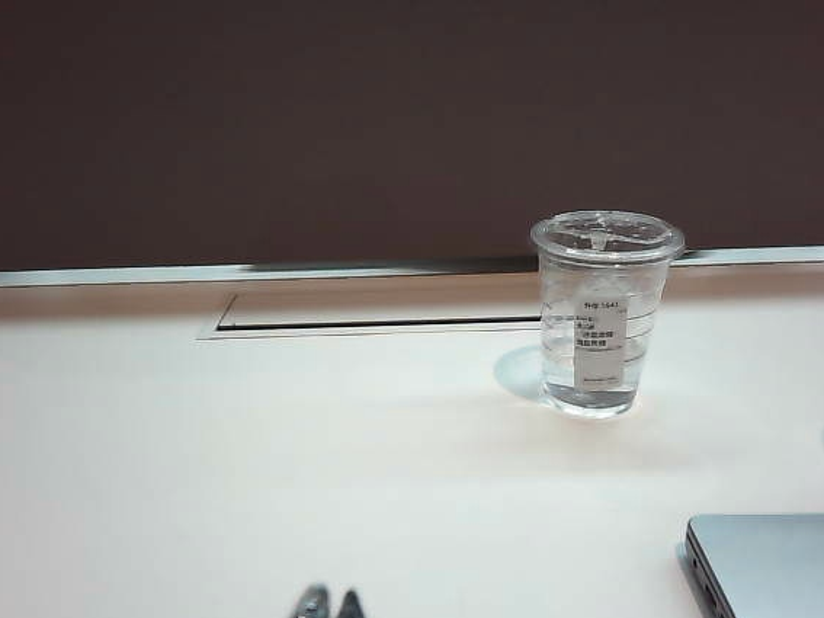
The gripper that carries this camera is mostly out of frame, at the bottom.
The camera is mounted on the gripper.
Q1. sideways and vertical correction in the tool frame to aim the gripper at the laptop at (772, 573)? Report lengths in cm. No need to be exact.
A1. Right by 18 centimetres, down by 15 centimetres.

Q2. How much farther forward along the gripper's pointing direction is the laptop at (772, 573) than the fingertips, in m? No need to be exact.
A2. About 0.15 metres.

